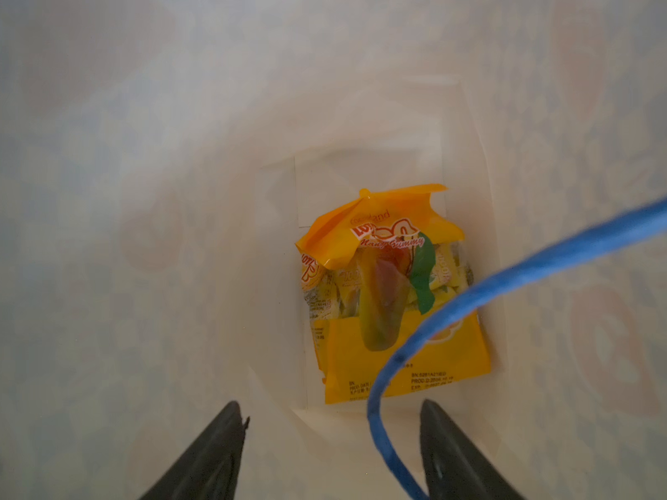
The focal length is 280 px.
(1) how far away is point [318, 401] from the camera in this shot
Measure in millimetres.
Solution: 268 millimetres
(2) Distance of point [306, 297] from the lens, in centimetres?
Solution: 24.8 centimetres
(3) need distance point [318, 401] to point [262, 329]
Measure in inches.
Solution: 3.3 inches
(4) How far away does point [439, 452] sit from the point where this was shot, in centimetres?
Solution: 7.6 centimetres
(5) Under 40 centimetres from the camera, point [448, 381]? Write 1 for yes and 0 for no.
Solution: 1
